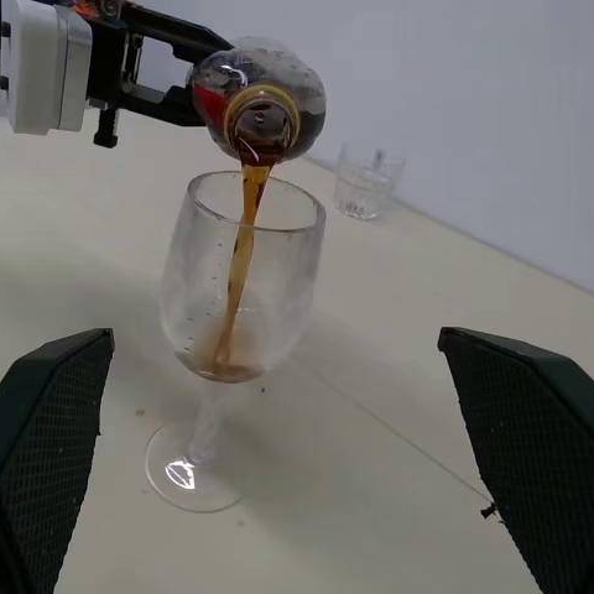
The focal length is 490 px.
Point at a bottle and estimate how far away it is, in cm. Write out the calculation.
Location: (256, 98)
Opposite edges: (210, 129), (316, 73)
Apparent size = sqrt((316 - 210)^2 + (129 - 73)^2) = 120 px
Real size: about 5.0 cm
Depth = focal length * real size / apparent size = 490 * 5.0 / 120 = 20.4 cm
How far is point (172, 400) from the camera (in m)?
0.336
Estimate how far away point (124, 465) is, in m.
0.288
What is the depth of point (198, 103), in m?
0.223
